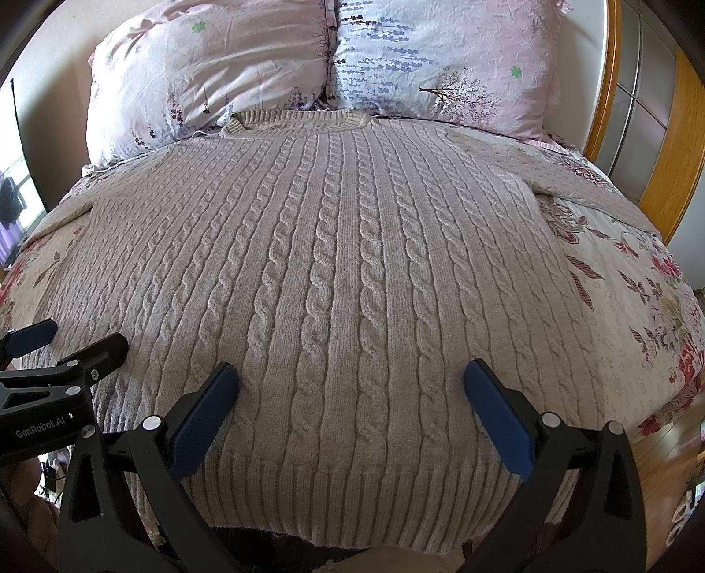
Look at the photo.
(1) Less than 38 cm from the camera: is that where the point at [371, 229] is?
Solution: yes
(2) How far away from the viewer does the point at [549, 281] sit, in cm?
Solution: around 13.5 cm
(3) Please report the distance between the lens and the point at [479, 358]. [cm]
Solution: around 11.0 cm
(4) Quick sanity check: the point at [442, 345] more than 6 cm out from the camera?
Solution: yes
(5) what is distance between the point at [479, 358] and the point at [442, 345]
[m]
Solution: around 0.019 m
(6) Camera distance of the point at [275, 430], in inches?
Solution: around 3.7 in
